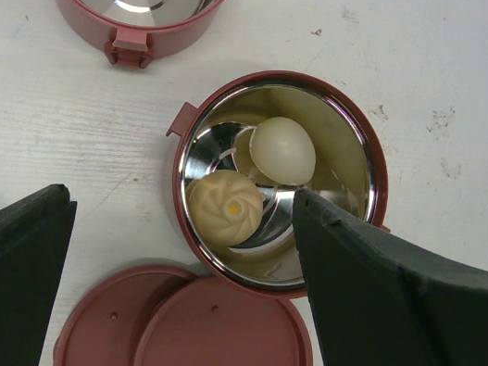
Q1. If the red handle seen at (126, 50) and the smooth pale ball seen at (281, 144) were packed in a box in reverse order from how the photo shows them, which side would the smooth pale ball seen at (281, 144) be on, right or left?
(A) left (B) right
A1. (A)

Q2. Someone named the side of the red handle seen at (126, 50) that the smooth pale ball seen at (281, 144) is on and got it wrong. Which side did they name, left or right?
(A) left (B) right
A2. (A)

